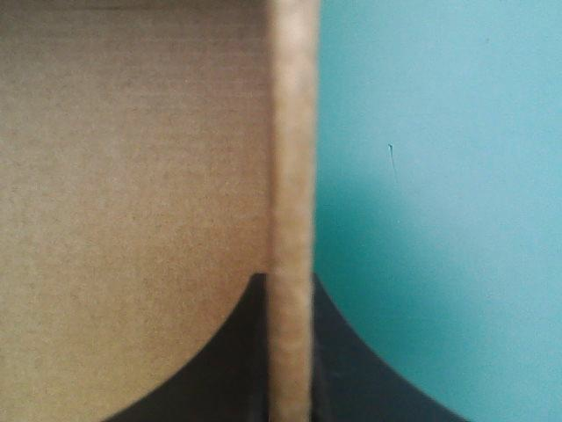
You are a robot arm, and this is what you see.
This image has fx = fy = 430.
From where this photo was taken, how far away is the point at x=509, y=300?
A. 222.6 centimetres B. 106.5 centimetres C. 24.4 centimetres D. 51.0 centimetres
C
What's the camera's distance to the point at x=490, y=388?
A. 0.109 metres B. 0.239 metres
B
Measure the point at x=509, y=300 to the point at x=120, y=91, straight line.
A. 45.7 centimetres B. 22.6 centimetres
B
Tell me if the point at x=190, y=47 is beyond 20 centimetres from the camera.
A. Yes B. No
B
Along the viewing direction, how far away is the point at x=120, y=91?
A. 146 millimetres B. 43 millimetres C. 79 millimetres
A
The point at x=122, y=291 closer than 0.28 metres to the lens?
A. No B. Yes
B
